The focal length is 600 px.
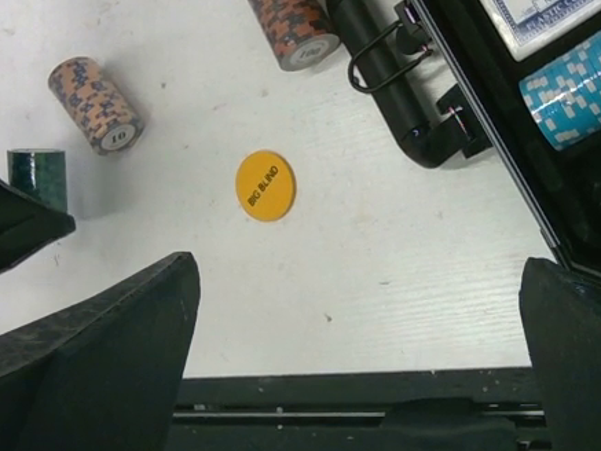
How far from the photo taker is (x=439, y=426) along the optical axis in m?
0.369

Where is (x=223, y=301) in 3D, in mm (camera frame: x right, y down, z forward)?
(-55, 55, 451)

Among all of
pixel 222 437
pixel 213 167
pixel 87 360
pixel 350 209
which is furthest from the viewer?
pixel 222 437

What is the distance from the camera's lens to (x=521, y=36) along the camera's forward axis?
280mm

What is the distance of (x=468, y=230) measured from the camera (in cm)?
33.8

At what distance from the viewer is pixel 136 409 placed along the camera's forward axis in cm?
11.5

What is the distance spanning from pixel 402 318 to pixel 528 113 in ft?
0.511

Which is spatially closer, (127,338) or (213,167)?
(127,338)

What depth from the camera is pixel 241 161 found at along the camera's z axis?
0.424 metres

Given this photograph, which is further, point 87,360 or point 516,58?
point 516,58

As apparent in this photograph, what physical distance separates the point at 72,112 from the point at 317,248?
0.212 meters

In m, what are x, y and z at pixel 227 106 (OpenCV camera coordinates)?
(-0.050, -0.084, 0.424)

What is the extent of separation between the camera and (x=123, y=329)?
10.8cm

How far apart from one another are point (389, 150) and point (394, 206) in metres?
0.035

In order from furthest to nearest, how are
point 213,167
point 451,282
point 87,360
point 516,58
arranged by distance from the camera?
1. point 213,167
2. point 451,282
3. point 516,58
4. point 87,360

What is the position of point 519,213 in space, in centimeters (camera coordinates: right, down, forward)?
(12.1, -0.6, 32.0)

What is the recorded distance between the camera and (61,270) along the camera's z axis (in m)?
0.553

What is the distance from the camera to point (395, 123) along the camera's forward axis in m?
0.334

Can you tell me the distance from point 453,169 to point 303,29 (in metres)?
0.119

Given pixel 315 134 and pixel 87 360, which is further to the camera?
pixel 315 134

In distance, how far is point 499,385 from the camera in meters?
0.352

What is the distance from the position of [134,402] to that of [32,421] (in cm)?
3.4

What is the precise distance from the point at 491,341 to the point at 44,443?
0.296 meters
